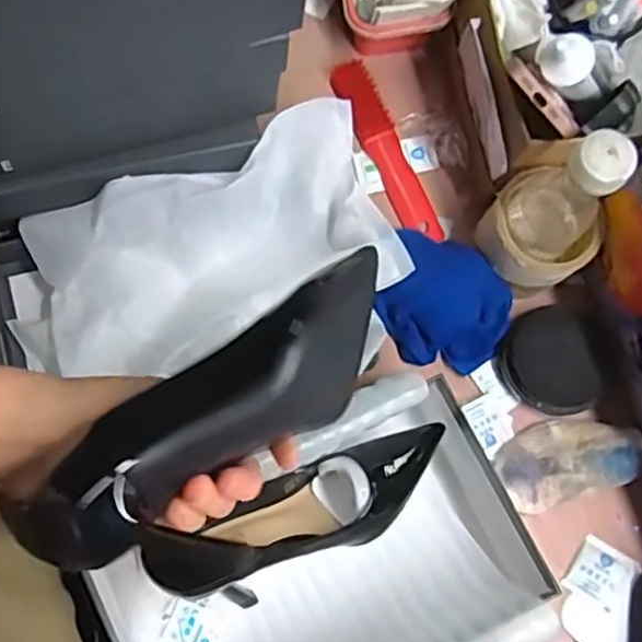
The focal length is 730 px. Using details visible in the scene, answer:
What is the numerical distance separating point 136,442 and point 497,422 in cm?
38.7

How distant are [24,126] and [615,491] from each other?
539 millimetres

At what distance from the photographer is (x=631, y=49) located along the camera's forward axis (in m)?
0.70

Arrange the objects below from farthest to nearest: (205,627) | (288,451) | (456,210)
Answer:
(456,210), (205,627), (288,451)

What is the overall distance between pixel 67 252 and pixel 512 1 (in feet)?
1.38

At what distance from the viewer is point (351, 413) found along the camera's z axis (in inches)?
21.13

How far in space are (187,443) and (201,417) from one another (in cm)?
1.4

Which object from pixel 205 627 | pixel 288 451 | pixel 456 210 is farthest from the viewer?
pixel 456 210

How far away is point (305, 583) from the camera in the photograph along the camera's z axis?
579 mm

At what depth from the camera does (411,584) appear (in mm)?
566

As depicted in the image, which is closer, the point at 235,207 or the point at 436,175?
the point at 235,207

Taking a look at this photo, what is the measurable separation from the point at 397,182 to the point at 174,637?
1.448 feet

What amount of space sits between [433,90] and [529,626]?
0.48 m

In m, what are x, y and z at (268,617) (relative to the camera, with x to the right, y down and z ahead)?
(-0.043, 0.238, 0.568)

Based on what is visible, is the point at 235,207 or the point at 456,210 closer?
the point at 235,207

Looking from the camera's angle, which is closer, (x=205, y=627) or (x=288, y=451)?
(x=288, y=451)

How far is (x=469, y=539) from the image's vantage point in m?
0.56

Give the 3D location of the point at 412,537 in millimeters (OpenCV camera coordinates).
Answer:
(71, 174, 579)

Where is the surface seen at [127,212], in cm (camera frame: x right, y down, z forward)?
(-15.6, -8.5, 57.8)

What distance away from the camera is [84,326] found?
0.61m

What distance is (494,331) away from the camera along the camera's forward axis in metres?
0.63

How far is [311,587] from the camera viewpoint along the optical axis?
1.893ft

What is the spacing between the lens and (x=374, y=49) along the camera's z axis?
71.3cm
